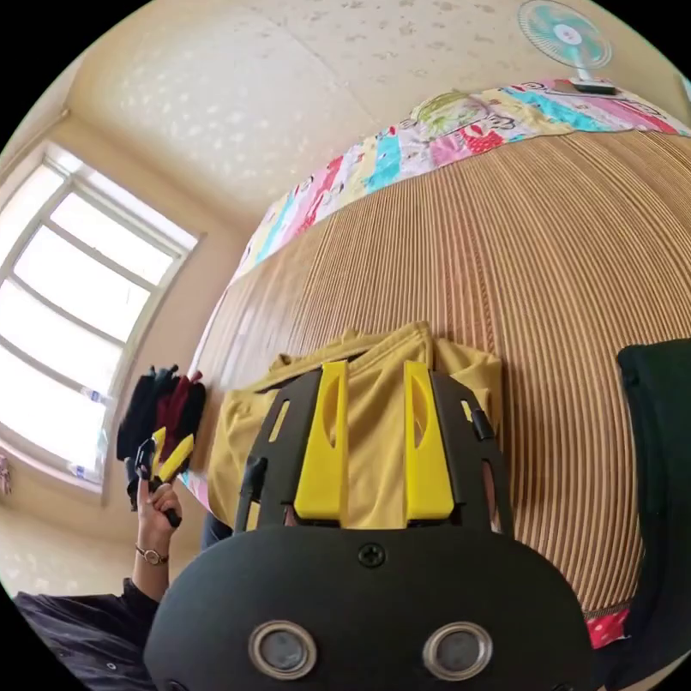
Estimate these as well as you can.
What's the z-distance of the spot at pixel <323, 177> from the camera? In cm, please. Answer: 113.4 cm
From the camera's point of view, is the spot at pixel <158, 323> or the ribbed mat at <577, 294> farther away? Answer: the spot at pixel <158, 323>
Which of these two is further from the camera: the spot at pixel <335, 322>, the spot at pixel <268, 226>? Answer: the spot at pixel <268, 226>
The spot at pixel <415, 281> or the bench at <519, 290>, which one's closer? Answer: I'd need a view that shows the bench, and this one doesn't.
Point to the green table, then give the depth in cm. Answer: I can't find the green table in this picture.
